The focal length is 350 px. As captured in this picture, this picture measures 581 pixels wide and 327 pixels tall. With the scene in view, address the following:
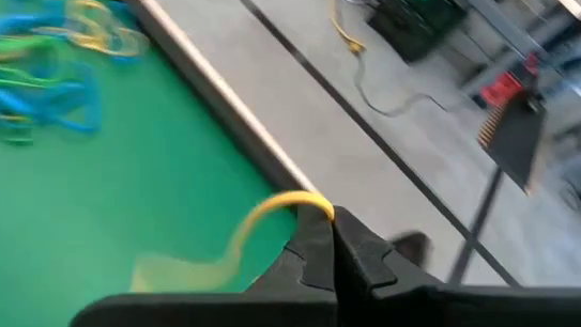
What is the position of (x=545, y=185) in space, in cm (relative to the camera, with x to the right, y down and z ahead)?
(186.0, 16.0, 249.3)

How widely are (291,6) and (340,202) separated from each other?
1.324 meters

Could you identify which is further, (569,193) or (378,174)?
(569,193)

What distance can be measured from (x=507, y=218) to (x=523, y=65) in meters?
1.150

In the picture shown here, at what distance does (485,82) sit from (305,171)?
184.5cm

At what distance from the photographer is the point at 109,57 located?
0.330 metres

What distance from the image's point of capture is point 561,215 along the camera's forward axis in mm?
2372

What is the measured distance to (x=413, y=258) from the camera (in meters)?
0.336

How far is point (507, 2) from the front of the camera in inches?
89.40

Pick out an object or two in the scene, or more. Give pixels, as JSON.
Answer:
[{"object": "single yellow band", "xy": [288, 199]}]

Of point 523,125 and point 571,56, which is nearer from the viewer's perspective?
point 571,56

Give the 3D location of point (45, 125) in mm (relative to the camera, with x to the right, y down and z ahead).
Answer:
(-193, -30, 272)

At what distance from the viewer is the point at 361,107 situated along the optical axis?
6.366 feet

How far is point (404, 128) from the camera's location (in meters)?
2.028

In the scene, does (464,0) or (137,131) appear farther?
(464,0)

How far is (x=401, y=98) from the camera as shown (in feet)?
7.164

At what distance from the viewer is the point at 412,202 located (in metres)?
1.727

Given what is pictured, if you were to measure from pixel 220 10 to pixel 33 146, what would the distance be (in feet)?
5.770
